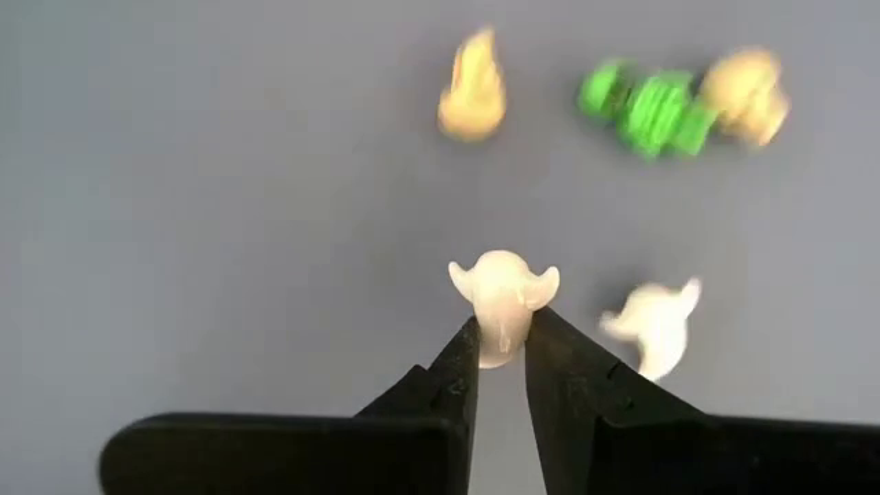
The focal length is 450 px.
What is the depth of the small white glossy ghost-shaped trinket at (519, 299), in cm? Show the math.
Real span ≈ 2.0 cm
Opposite edges: (474, 314), (557, 287)
Span in pixels = √((557 - 474)² + (314 - 287)²) = 87 px
Distance = focal length · real span / span in pixels = 450 · 2.0 / 87 = 10.3 cm
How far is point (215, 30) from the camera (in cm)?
10.7
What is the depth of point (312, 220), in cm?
11.9
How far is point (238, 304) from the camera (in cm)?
12.1
